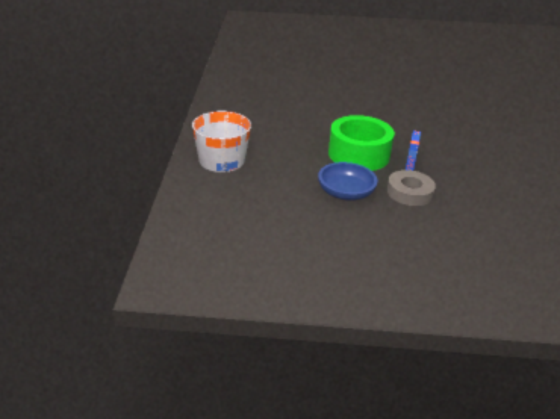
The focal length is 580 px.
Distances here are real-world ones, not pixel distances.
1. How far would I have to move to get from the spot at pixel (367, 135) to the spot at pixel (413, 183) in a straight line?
14 centimeters
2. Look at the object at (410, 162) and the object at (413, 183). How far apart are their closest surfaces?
1 centimeter
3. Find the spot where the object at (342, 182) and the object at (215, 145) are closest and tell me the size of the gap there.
12 centimeters
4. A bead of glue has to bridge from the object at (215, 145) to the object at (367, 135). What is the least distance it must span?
14 centimeters
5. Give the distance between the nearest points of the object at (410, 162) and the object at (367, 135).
3 centimeters
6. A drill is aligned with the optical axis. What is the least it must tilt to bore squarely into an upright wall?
36 degrees
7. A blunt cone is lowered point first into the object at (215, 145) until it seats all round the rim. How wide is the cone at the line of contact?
9 centimeters
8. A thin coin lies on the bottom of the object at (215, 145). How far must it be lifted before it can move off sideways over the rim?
6 centimeters
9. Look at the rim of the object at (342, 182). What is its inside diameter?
8 centimeters
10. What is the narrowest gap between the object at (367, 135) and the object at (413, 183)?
4 centimeters
